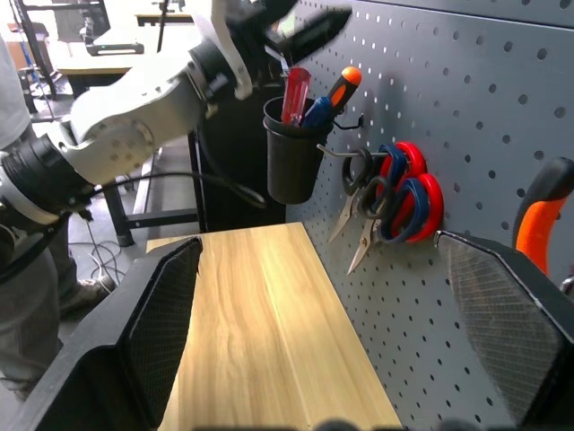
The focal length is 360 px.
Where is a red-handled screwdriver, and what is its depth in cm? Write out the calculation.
Position in the image: (296, 94)
Opposite edges: (284, 94), (305, 97)
Span in pixels = sqrt((305 - 284)^2 + (97 - 94)^2) = 21 px
True span: about 2.1 cm
Distance = focal length * true span / span in pixels = 360 * 2.1 / 21 = 36.0 cm
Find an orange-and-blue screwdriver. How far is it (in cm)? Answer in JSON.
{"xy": [334, 91], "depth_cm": 35.0}
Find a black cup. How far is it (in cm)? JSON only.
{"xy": [292, 153], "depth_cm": 38.2}
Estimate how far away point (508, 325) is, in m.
0.074
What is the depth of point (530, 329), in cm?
6.7
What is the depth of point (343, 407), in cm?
38.5
